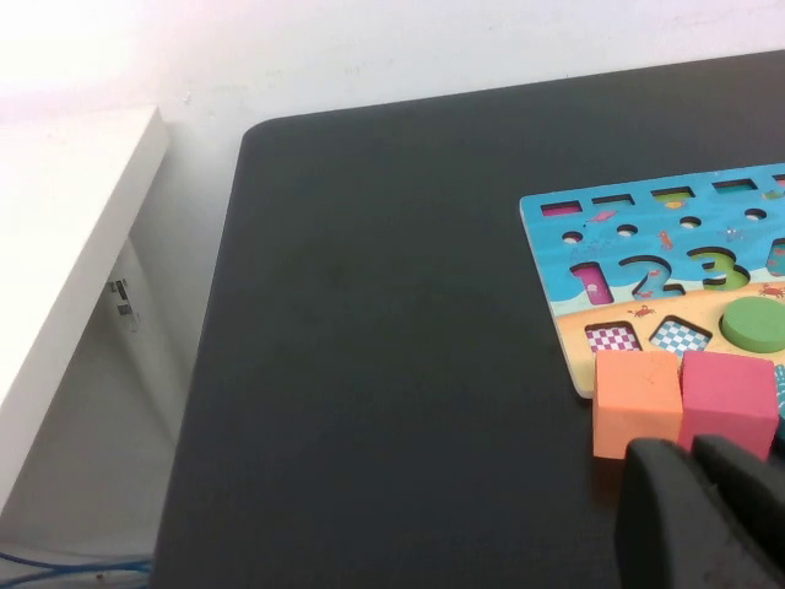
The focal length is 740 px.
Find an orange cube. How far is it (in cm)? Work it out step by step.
Pixel: (635, 385)
Endpoints: (593, 404), (681, 404)
Size in pixels = 681 - 593 = 88 px
True size ≈ 3.5 cm
Distance = focal length · true size / size in pixels = 740 · 3.5 / 88 = 29.4 cm
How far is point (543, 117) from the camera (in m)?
0.585
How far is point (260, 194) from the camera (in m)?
0.536
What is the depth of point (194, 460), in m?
0.353
